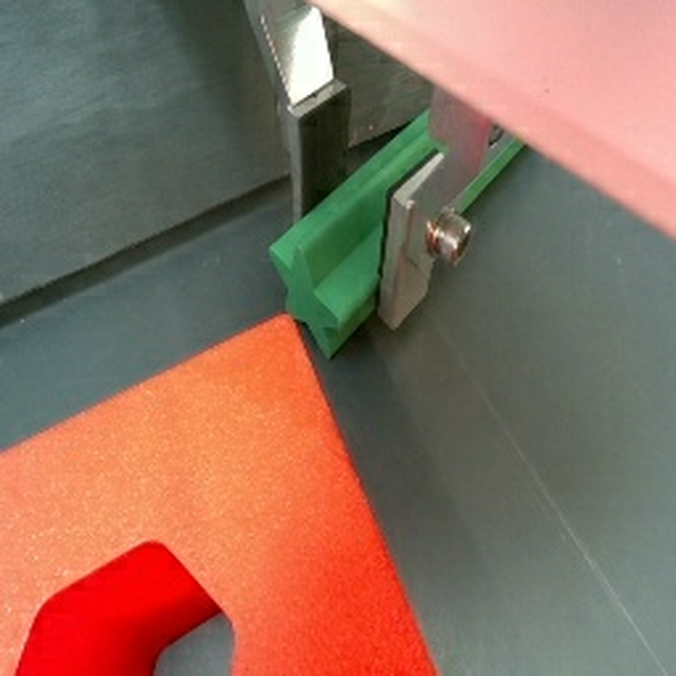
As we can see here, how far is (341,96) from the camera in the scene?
5.20 inches

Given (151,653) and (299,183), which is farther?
(299,183)

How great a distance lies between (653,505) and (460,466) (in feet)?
0.178

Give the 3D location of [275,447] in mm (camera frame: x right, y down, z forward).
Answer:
(-10, 15, 76)

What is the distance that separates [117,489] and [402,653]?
0.053 metres

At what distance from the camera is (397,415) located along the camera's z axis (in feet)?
0.438

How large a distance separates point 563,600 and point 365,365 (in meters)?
0.075

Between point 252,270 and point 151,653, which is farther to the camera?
point 252,270

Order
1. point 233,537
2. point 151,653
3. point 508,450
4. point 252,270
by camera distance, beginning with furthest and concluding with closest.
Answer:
1. point 252,270
2. point 508,450
3. point 151,653
4. point 233,537

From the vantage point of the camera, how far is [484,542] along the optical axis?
0.378ft

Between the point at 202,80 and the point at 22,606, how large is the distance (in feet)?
0.477

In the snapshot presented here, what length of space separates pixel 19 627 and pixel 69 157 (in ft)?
0.430

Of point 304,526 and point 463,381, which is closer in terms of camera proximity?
point 304,526

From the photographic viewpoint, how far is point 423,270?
0.130 m

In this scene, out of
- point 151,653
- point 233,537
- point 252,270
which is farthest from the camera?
point 252,270

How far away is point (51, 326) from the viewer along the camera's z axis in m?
0.156

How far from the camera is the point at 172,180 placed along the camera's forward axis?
0.163 meters

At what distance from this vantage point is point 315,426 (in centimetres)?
7.8

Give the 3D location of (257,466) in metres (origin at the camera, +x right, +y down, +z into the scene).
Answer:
(-0.013, 0.017, 0.075)

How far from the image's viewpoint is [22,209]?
149 millimetres

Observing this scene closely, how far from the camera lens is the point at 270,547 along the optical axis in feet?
0.224

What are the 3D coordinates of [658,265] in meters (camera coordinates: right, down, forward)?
(0.127, -0.022, 0.158)

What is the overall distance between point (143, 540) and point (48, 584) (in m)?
0.015
